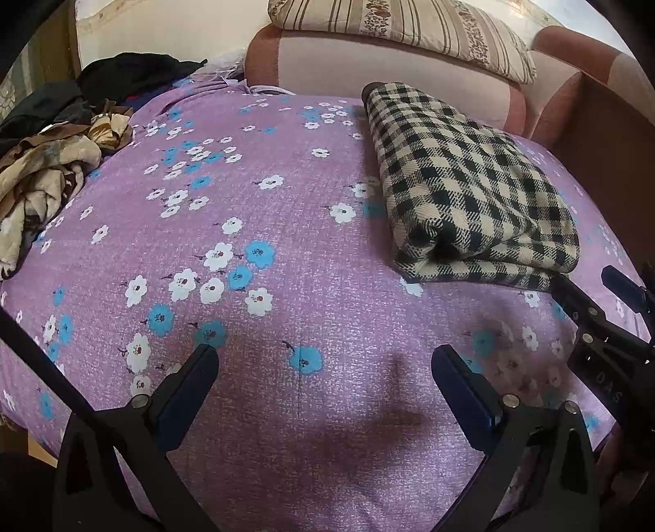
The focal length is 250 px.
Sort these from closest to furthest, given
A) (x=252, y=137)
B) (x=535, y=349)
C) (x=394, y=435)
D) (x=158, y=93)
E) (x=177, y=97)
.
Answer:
(x=394, y=435)
(x=535, y=349)
(x=252, y=137)
(x=177, y=97)
(x=158, y=93)

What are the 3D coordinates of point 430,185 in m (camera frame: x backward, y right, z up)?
(-0.156, 0.072, 0.060)

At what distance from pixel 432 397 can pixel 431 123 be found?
0.24m

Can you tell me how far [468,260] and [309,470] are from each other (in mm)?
174

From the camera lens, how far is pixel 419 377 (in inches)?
5.10

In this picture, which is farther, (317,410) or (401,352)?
(401,352)

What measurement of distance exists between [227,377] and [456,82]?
0.73 meters

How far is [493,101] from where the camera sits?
0.45m

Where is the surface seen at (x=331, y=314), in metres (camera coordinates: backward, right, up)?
(-0.153, 0.004, -0.025)

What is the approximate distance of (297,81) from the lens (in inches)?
18.46

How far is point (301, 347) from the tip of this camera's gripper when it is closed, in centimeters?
1.8

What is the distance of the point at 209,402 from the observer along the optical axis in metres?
0.12

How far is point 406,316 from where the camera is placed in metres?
0.15

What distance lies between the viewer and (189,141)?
0.971 feet

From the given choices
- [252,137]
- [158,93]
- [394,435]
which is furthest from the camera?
[158,93]

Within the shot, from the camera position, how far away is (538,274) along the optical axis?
0.541 ft

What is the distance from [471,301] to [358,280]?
8.7 centimetres

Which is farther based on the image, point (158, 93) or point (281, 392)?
point (158, 93)

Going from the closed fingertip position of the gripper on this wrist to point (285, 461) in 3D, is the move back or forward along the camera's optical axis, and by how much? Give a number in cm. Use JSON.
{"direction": "back", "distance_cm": 3.0}

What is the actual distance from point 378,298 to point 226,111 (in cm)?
45.4

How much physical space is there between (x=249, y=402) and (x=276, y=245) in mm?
113

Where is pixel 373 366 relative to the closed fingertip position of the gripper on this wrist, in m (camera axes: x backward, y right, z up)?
(-0.003, 0.027, -0.018)

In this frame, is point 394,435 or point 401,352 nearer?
point 394,435

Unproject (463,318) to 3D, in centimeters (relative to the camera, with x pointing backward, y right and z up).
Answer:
(-15.4, 9.5, -3.1)

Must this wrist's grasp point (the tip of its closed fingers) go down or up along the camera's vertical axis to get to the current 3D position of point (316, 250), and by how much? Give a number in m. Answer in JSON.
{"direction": "up", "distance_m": 0.052}

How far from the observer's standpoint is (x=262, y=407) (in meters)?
0.12

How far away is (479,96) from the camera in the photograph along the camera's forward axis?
44.5 cm
